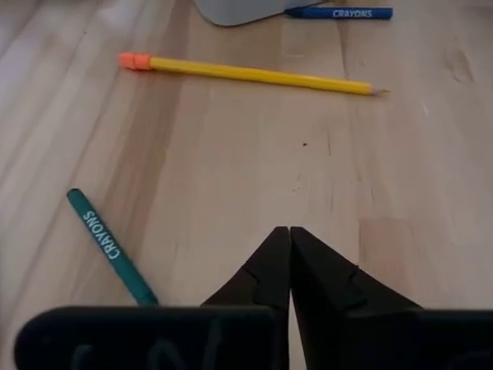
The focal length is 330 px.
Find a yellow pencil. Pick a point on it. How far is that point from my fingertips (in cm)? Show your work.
Where the fingertips would meet: at (295, 246), depth ≈ 11.0 cm
Yellow pencil: at (253, 75), depth ≈ 22.9 cm
Forward = object depth − fingertip depth = 22.9 − 11.0 = 11.9 cm
Right of the fingertips ≈ -1.8 cm
Down from the fingertips ≈ -9.6 cm
Distance = √(forward² + right² + down²) = √(11.9² + (-1.8)² + (-9.6)²) = 15.4 cm
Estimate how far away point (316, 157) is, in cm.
19.8
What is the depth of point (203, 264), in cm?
16.3
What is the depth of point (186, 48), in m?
0.25
